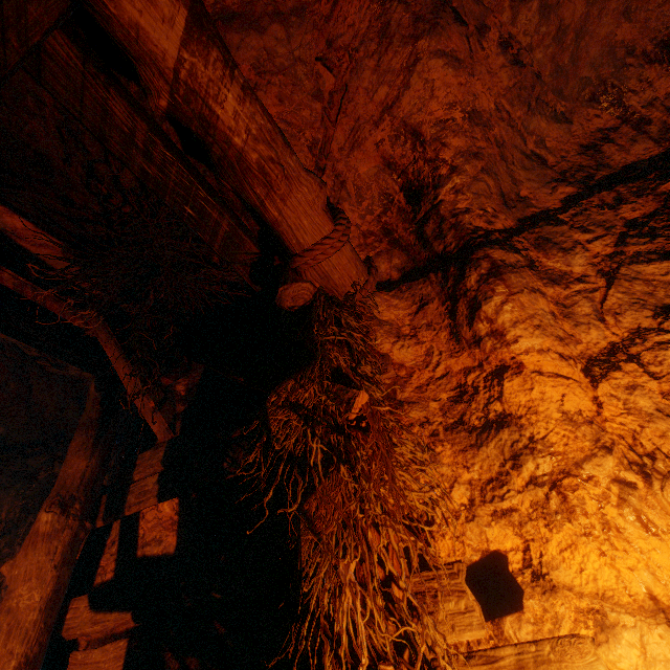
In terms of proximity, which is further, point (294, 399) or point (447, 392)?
point (447, 392)

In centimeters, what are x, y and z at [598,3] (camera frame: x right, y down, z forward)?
(164, -207, 209)

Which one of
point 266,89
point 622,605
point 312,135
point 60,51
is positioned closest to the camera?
point 622,605

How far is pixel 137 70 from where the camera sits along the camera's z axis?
1.39 meters

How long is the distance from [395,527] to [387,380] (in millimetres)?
929

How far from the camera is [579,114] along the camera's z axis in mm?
2443

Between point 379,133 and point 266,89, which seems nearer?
point 266,89

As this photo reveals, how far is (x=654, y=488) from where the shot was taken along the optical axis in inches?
59.5

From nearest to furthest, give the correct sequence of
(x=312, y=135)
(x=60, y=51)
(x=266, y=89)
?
(x=60, y=51) < (x=266, y=89) < (x=312, y=135)

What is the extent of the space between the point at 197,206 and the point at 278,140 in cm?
87

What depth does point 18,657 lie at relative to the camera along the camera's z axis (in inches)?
83.0

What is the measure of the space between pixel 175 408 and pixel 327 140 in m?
2.65

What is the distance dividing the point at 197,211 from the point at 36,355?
276cm

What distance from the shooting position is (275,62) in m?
2.03

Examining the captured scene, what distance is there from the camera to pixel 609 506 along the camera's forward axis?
1.46 meters

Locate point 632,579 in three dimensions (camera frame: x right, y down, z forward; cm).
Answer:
(122, 100, 137)

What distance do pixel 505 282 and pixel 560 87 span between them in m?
1.62

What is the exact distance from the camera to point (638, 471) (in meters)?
1.55

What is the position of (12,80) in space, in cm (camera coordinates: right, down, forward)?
(-183, -145, 190)

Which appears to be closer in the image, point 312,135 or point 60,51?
point 60,51

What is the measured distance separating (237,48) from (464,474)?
275 cm

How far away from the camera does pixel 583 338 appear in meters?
1.88

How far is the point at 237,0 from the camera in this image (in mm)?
1807
